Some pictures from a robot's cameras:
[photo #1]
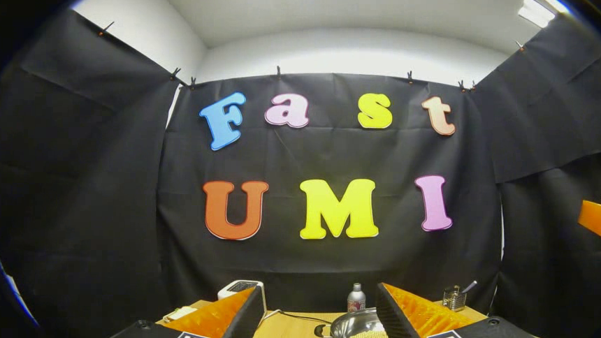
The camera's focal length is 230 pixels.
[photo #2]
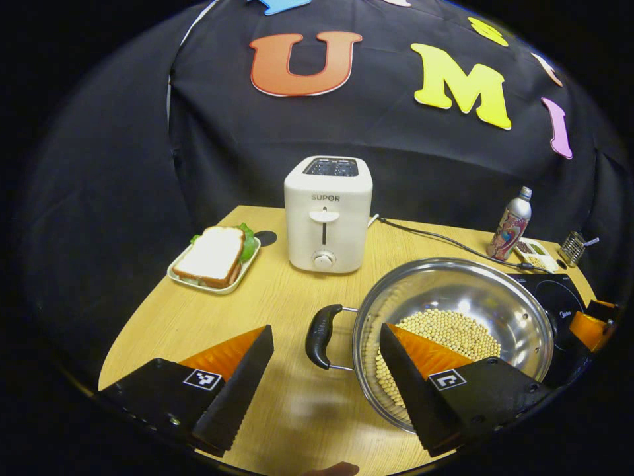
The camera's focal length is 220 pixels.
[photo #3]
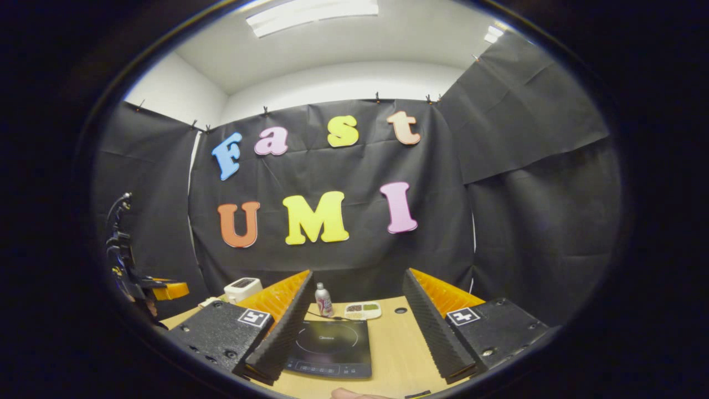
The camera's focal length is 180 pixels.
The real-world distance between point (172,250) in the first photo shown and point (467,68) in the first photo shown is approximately 296.9 centimeters.
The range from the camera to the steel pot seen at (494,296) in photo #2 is 21.5 centimeters.
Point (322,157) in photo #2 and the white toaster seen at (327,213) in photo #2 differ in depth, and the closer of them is the white toaster seen at (327,213) in photo #2.
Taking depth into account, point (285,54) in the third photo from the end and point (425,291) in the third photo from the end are 246.2 centimeters apart.
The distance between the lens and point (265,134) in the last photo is 107.8 centimeters.
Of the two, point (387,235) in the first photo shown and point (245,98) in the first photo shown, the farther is point (245,98) in the first photo shown.
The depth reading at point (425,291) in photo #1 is 74.8 centimeters.
